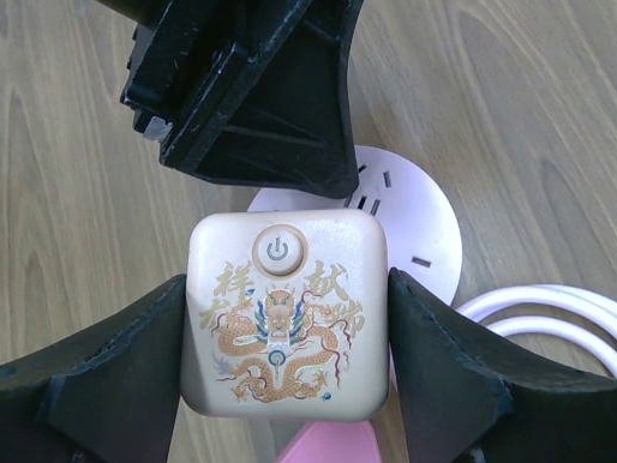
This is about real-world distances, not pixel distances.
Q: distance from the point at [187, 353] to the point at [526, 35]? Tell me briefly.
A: Close to 0.230 m.
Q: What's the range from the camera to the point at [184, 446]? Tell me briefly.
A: Somewhere near 0.231 m.
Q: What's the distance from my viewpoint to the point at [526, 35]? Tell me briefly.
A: Roughly 0.244 m from the viewpoint.
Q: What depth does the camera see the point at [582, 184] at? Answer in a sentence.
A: Its depth is about 0.219 m.
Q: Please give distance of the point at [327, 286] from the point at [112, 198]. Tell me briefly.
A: Just about 0.195 m.
